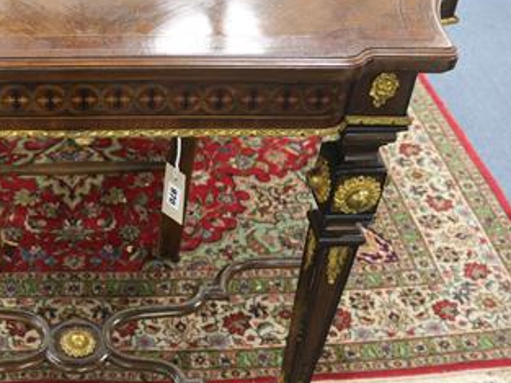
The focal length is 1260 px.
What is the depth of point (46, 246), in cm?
250.3
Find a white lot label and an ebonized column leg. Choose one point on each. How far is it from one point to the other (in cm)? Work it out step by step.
White lot label: pixel (173, 194), depth ≈ 203.9 cm
Ebonized column leg: pixel (325, 264), depth ≈ 187.1 cm
Gap in the image plane ≈ 23.6 cm
Depth gap = 203.9 − 187.1 = 16.8 cm
Total distance = √(gap in the image plane² + depth gap²) = √(23.6² + 16.8²) = 29.0 cm
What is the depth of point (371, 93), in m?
1.659
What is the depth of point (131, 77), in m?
1.619
